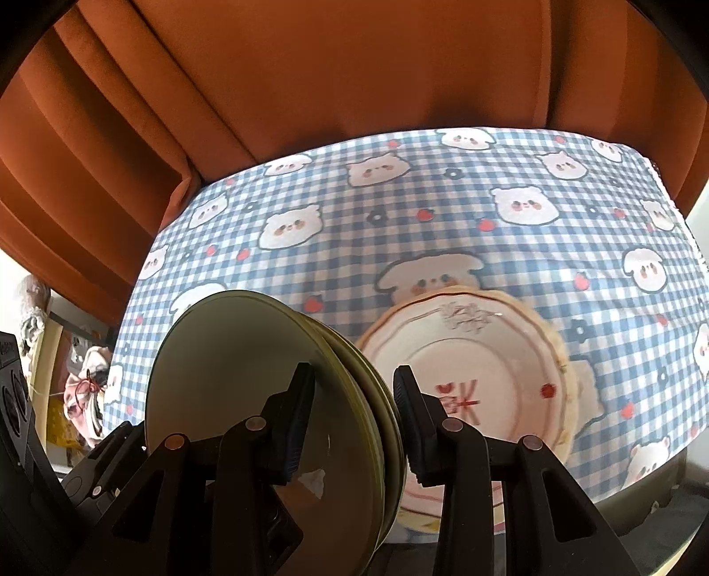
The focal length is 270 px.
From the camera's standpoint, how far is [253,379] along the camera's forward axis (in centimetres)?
12.4

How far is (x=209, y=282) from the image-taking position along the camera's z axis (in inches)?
14.37

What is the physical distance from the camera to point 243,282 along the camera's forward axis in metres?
0.346

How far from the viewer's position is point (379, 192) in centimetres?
36.4

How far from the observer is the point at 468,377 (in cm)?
20.4

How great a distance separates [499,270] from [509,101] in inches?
13.63

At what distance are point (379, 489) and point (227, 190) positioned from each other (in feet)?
1.850

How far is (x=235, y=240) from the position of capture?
0.392 meters

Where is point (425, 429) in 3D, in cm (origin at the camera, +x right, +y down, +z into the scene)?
(2.2, 3.7, 7.3)

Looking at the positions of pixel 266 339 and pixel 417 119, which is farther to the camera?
pixel 417 119

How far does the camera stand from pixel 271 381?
12.4 cm

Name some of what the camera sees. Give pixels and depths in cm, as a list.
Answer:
- checked tablecloth (399, 231): 32.2 cm
- red-patterned white plate (478, 377): 20.2 cm
- stacked olive-green round bowls (265, 377): 12.4 cm

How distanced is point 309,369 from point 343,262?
23.1cm

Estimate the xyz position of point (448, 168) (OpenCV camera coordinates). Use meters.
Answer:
(0.145, -0.204, 0.358)

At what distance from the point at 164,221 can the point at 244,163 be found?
0.225 meters

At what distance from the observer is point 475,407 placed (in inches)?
7.58

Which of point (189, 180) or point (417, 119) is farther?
point (189, 180)

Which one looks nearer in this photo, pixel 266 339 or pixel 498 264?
pixel 266 339
